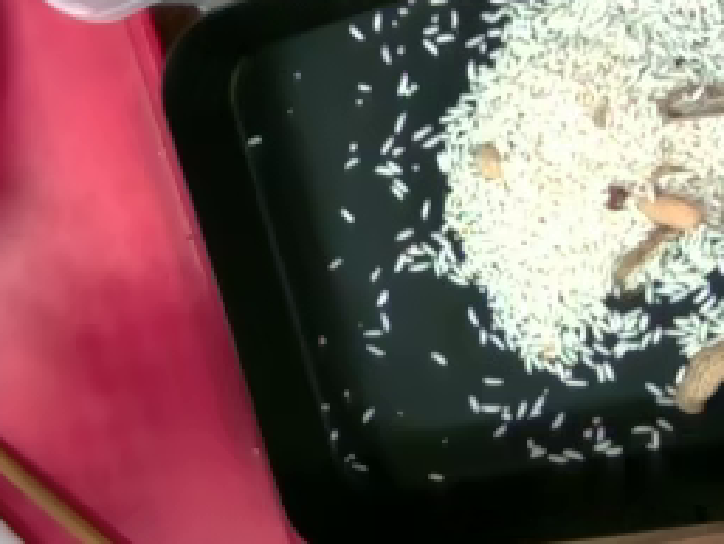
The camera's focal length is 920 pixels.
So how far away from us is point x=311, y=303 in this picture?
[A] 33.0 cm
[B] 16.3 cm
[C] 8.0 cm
[A]
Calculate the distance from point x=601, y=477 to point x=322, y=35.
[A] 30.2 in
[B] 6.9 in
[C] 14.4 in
[B]
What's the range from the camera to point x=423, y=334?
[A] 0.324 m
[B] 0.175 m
[A]
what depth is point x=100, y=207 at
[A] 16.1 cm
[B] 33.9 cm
[B]
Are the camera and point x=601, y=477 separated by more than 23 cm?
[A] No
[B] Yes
[B]
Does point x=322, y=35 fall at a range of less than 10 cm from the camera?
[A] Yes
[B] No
[B]
